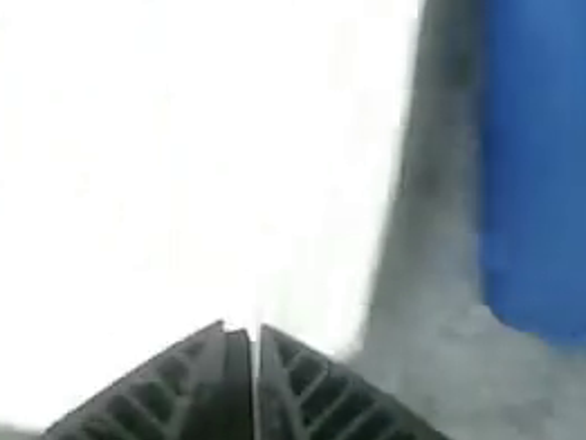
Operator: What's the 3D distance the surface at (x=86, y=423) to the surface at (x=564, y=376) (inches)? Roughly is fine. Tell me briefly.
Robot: About 4 in, straight-line.
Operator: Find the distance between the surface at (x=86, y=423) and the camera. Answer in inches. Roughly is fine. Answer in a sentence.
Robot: It's roughly 4 in from the lens.
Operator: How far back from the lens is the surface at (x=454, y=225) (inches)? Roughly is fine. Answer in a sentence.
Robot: I'd say 7 in.
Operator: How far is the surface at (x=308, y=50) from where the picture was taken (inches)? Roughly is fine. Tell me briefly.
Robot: 7 in from the camera.
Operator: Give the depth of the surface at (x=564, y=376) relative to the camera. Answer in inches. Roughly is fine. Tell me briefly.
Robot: 8 in or so.
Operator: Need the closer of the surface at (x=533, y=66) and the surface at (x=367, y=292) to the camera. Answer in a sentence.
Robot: The surface at (x=533, y=66) is the nearer one.
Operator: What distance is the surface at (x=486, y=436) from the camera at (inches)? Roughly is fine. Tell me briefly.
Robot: Somewhere near 8 in.
